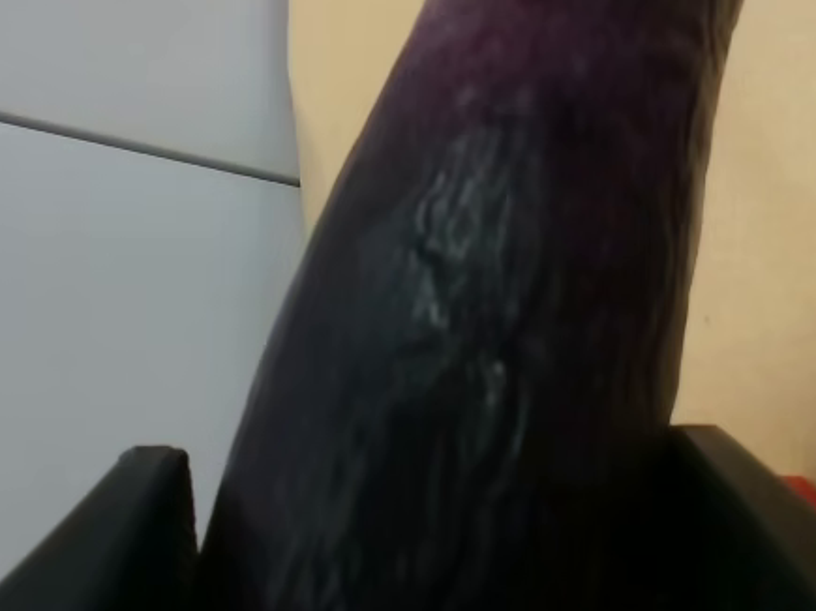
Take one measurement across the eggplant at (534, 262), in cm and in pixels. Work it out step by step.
Physical size ≈ 3.4 cm
Edges: (314, 232), (688, 283)
Apparent size = √((688 - 314)² + (283 - 232)²) = 377 px
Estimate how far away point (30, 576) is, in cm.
8.6
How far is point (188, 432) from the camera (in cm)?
42.1
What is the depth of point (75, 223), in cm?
40.3
